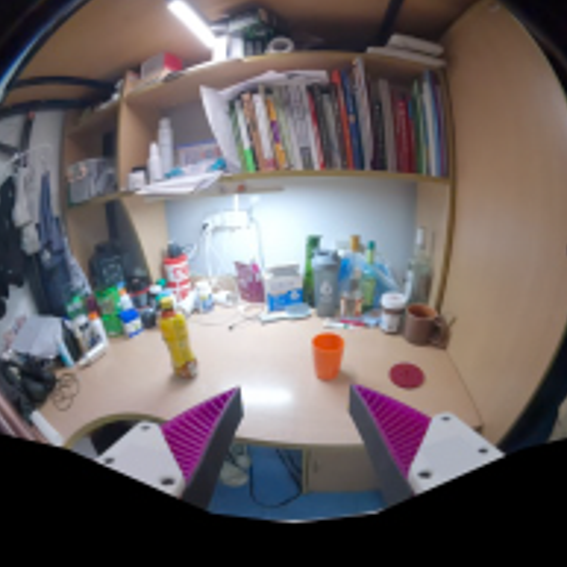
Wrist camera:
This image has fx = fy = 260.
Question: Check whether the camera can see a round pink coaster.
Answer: yes

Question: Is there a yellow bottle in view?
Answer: yes

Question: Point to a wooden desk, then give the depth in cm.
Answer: x=259, y=389, 56 cm

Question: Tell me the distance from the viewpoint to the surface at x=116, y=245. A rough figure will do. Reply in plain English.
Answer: The distance between the lens and the surface at x=116, y=245 is 90 cm.

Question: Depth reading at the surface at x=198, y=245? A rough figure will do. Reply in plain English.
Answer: From where the picture was taken, the surface at x=198, y=245 is about 108 cm away.

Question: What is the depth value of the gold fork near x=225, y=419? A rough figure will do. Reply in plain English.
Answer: No gold fork in view, so I can't say.

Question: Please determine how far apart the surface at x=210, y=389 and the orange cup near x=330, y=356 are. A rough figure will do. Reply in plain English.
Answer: The real-world distance between the surface at x=210, y=389 and the orange cup near x=330, y=356 is approximately 29 cm.

